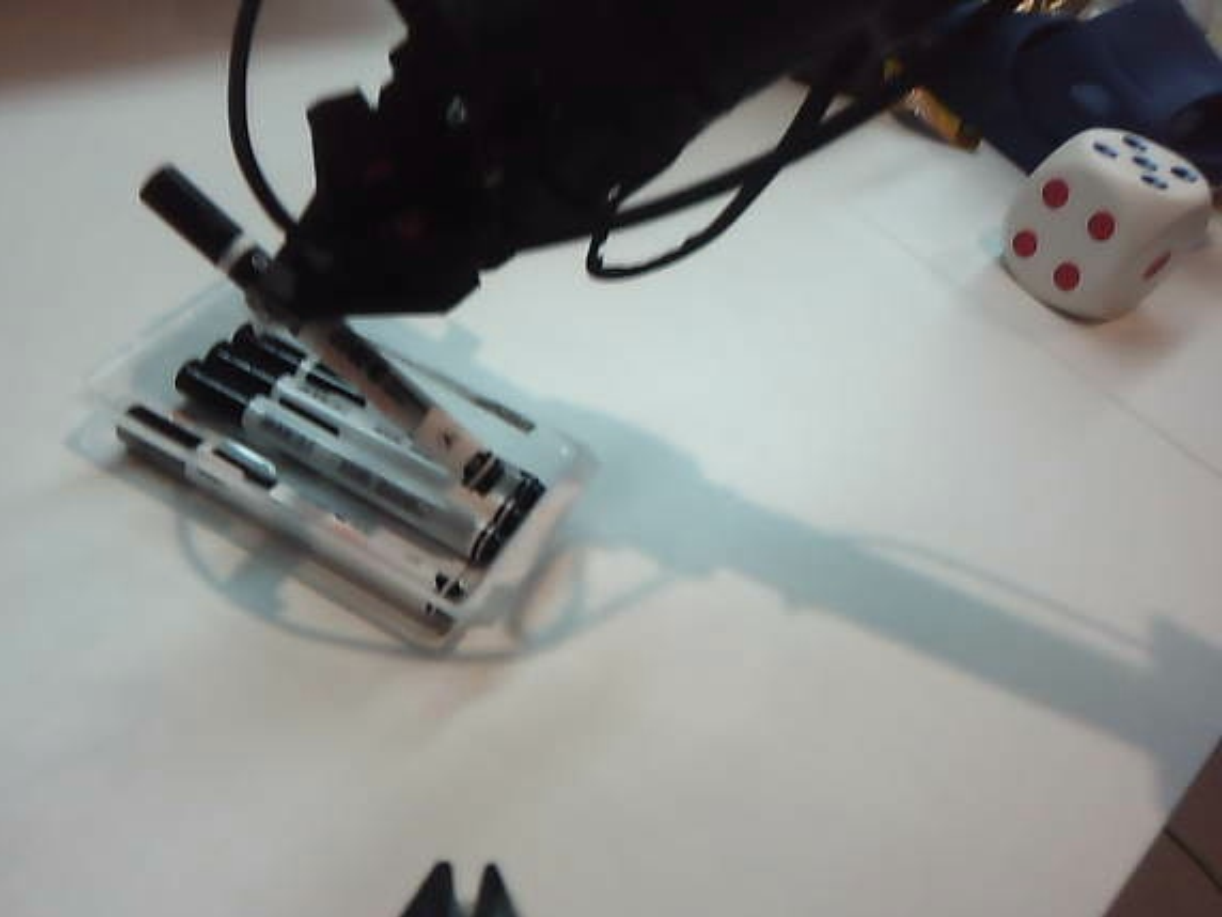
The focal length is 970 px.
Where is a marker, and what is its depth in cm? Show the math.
Pixel: (223, 469)
Opposite edges: (128, 409), (456, 602)
Size in the image = √((456 - 128)² + (602 - 409)²) = 381 px
Actual size ≈ 14.1 cm
Depth = focal length × actual size / size in the image = 970 × 14.1 / 381 = 35.9 cm
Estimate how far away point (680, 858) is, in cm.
31.2
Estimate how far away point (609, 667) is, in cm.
35.3
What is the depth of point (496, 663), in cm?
34.4
